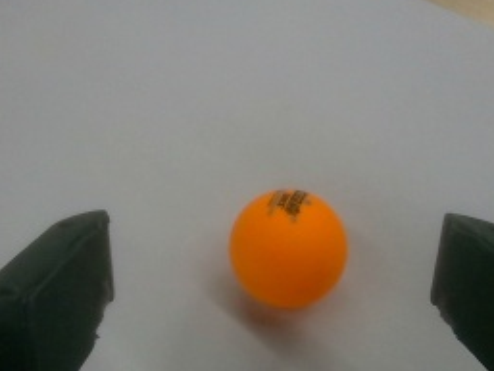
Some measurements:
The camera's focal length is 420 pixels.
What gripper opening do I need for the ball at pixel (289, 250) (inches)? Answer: 1.5 in
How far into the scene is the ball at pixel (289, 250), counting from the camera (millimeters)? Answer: 129 mm
